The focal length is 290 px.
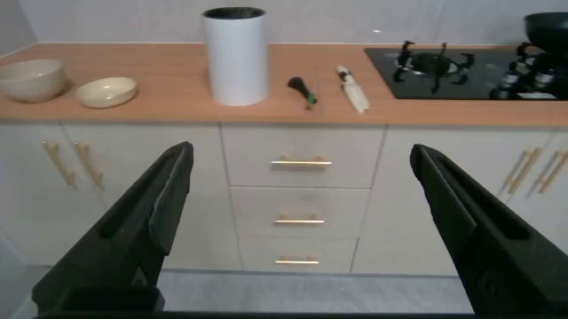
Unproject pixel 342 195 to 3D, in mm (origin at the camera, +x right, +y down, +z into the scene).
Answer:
(157, 98, 794)

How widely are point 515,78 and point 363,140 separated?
467 millimetres

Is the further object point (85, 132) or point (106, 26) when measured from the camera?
point (106, 26)

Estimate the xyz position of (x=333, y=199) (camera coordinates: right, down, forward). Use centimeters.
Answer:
(13.4, 11.2, 80.3)

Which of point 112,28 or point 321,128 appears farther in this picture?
point 112,28

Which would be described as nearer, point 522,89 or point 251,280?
point 522,89

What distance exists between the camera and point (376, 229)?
34.70 inches

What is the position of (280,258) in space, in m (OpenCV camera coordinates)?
(-0.015, 0.333, 0.978)

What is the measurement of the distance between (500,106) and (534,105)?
93mm

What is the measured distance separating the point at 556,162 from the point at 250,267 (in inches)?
36.46

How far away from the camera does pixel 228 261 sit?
1002mm

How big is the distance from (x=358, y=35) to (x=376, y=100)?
0.478m

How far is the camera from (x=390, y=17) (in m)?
1.016

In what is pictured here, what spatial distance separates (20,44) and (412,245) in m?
1.504

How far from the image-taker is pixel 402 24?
3.383 ft

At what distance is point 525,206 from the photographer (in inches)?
32.84

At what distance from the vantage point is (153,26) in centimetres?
106.0

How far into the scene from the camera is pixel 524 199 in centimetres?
82.0

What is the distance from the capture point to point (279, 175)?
0.752 m

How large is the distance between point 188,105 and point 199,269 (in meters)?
0.736

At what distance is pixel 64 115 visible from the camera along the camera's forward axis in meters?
0.636
